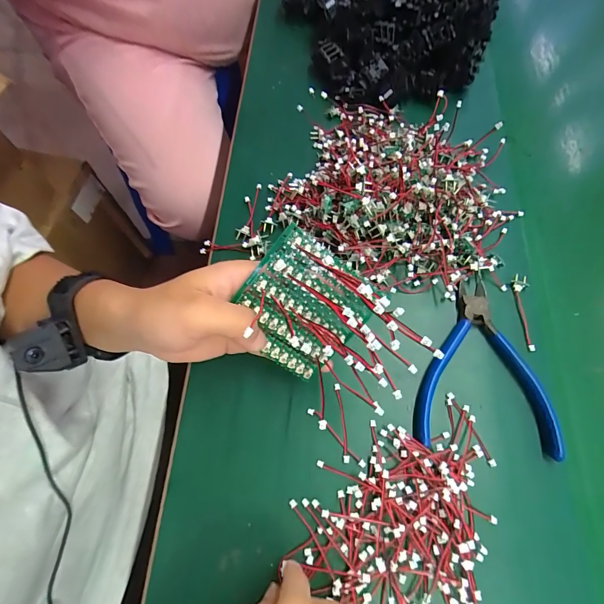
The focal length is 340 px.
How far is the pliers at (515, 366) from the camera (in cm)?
28.0
